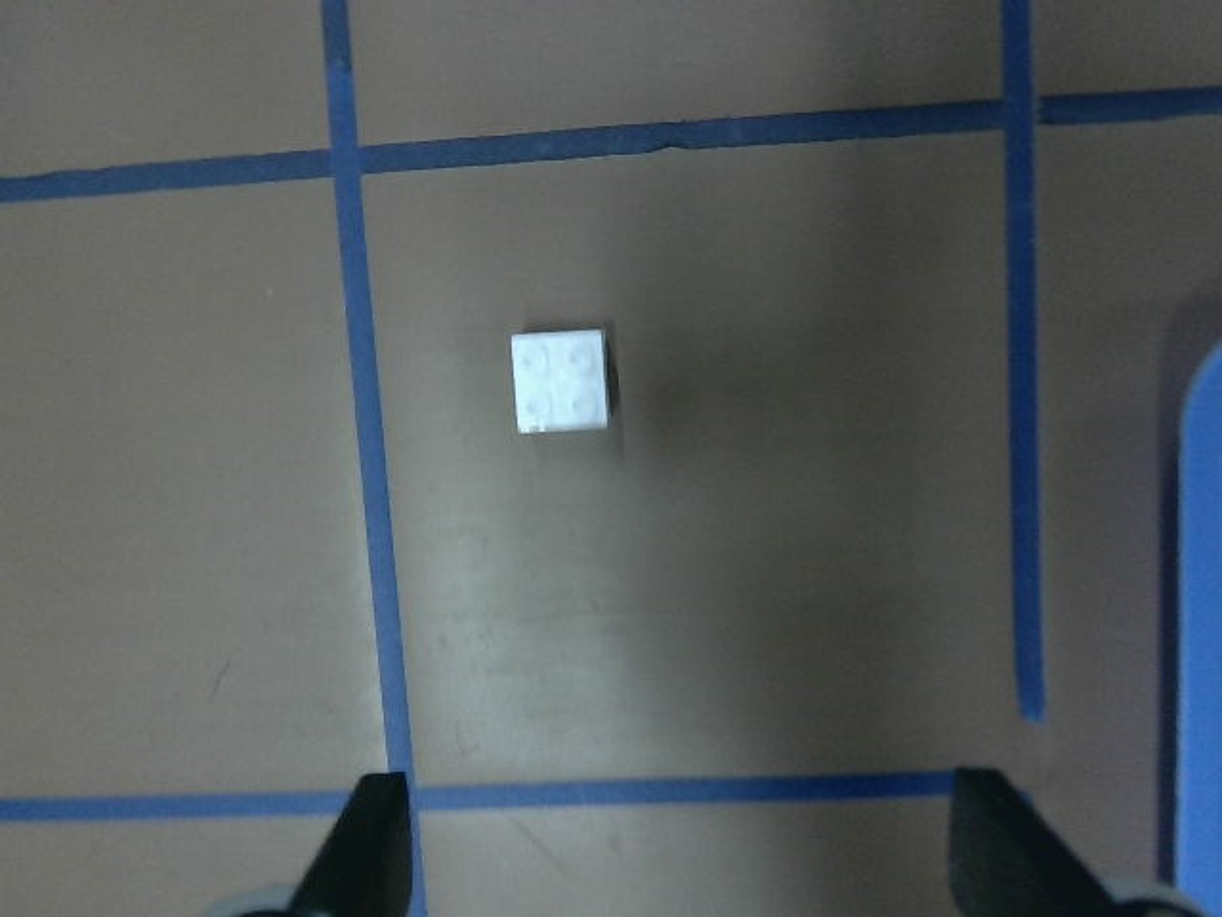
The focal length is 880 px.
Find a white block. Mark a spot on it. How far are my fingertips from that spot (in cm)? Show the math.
Where the fingertips would meet: at (684, 779), depth ≈ 16.0 cm
White block: at (558, 363), depth ≈ 31.9 cm
Ahead = object depth - fingertip depth = 31.9 - 16.0 = 15.9 cm
Right of the fingertips ≈ -3.4 cm
Down from the fingertips ≈ -9.2 cm
Total distance = √(ahead² + right² + down²) = √(15.9² + (-3.4)² + (-9.2)²) = 18.7 cm
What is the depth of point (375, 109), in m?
0.317
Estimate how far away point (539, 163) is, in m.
0.315
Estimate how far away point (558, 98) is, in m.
0.312
